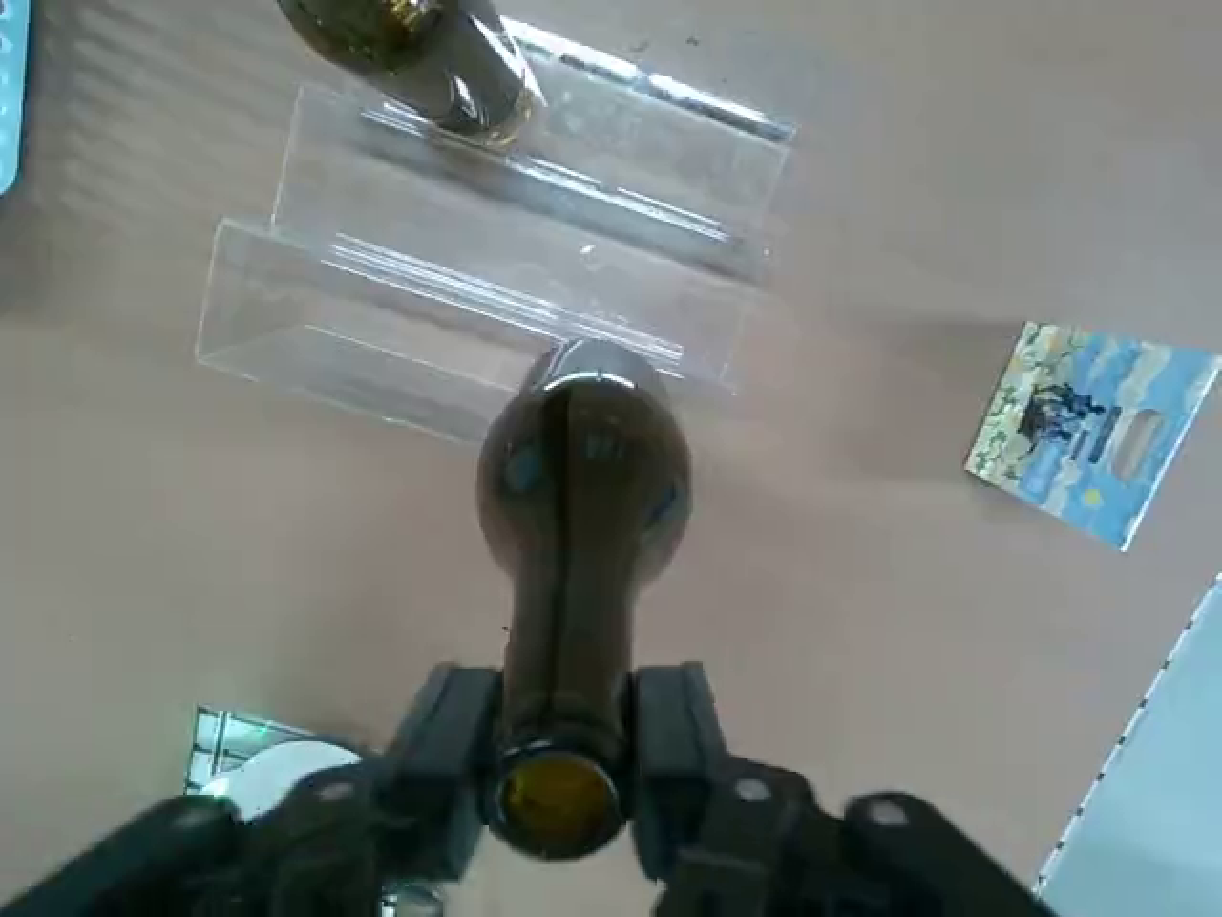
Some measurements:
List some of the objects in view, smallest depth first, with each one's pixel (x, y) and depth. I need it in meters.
blue patterned card: [1085, 428]; 0.470 m
clear acrylic rack: [403, 270]; 0.526 m
white round object: [262, 782]; 0.622 m
light blue board: [1146, 839]; 0.700 m

